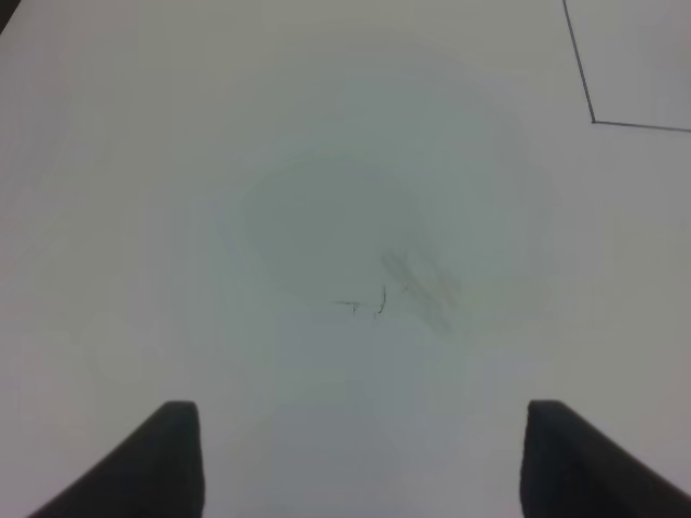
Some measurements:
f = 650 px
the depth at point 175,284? 39.8 cm
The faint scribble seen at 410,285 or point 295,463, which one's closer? point 295,463
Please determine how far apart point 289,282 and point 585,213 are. 21.0 cm
